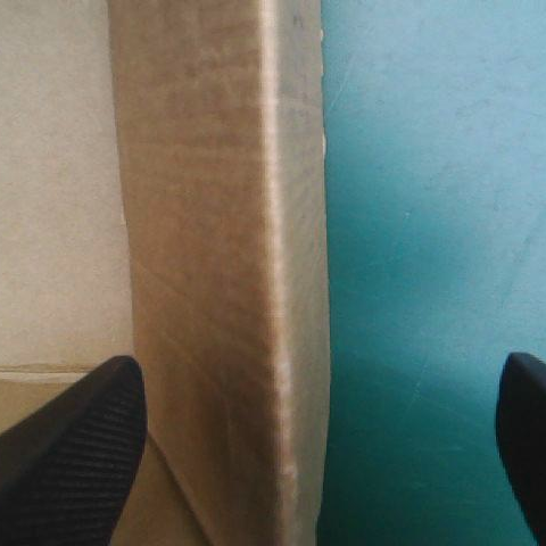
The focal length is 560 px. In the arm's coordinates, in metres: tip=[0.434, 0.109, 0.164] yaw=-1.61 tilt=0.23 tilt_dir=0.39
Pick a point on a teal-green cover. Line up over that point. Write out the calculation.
Teal-green cover: at (502, 131)
Where the gripper would land: (334, 304)
Error right in the image ≈ 0.054 m
Error up in the image ≈ 0.061 m
Image right, in the arm's axes = (cos(yaw), sin(yaw)) = (cos(-1.61), sin(-1.61)) = (-0.039, -0.999)
Image up, in the arm's axes = (-sin(yaw), cos(yaw)) = (0.999, -0.039)
Move = error right × image right + error up × image up = 0.054 × (-0.039, -0.999) + 0.061 × (0.999, -0.039) = (0.059, -0.056) m
Goal = tip + move = (0.434, 0.109) + (0.059, -0.056) = (0.493, 0.053) m
Distance to move = √(0.059² + (-0.056)²) = 0.081 m
Lined up before moving (within 0.02 m)? 0.081 ≥ 0.02, so no
